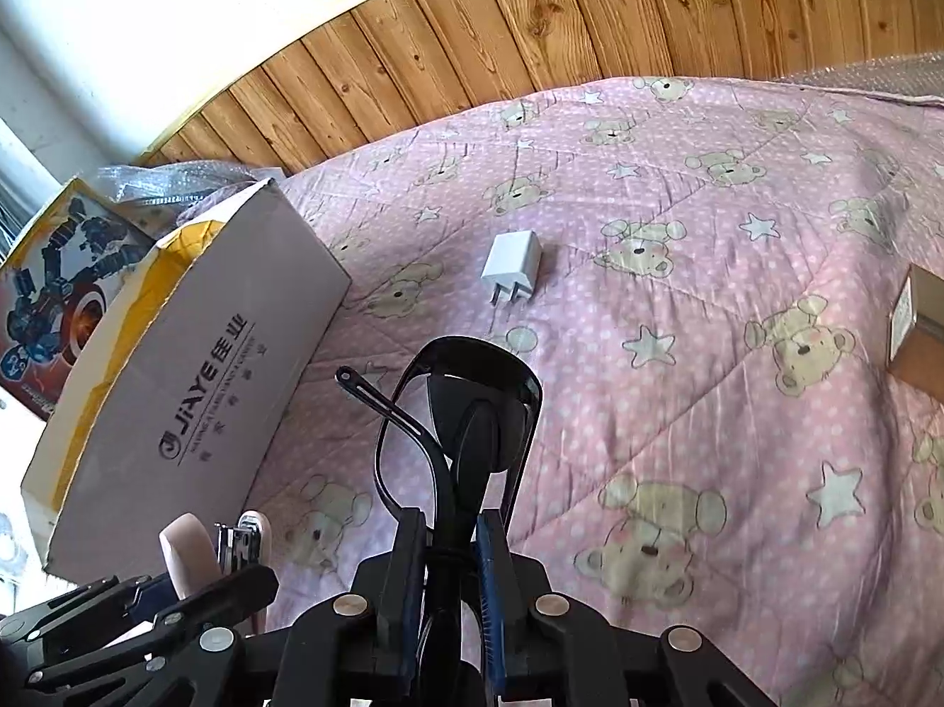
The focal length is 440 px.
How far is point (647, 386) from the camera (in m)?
0.20
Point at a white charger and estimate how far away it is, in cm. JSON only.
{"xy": [513, 259], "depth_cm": 26.2}
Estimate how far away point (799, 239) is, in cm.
19.5
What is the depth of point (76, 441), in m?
0.32
